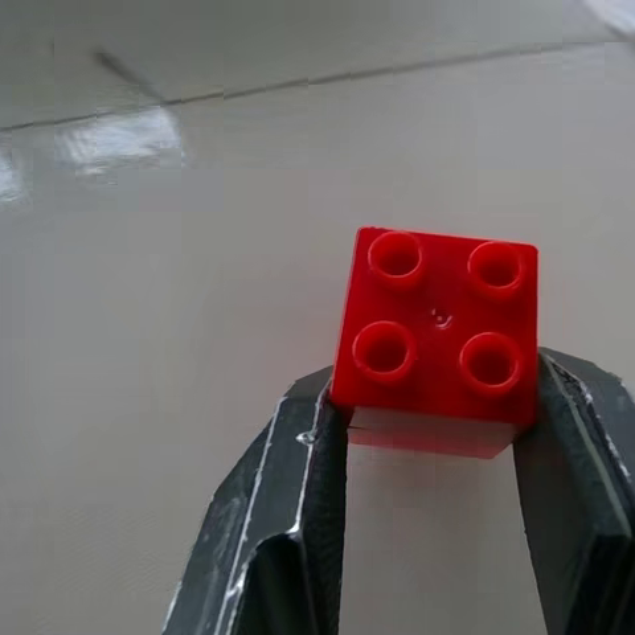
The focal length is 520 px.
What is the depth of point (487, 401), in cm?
7.9
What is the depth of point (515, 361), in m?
0.078
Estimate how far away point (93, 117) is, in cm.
15.3
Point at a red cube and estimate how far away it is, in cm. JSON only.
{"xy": [439, 338], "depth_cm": 8.2}
